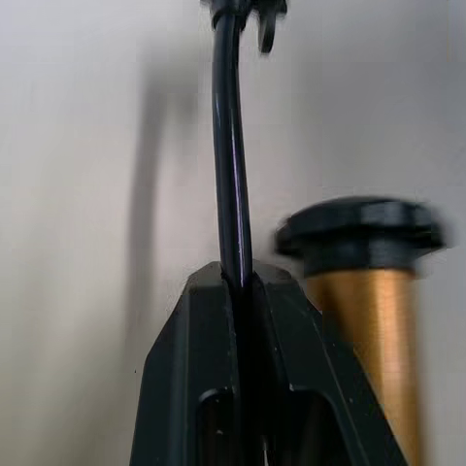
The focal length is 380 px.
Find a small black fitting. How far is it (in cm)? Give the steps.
Position in the image: (346, 233)
Edges: (275, 239), (443, 231)
Apparent size = √((443 - 275)² + (239 - 231)²) = 168 px
Actual size ≈ 4.5 cm
Distance = focal length × actual size / apparent size = 380 × 4.5 / 168 = 10.2 cm
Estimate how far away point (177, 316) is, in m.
0.071
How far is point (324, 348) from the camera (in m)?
0.062
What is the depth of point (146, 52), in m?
0.163
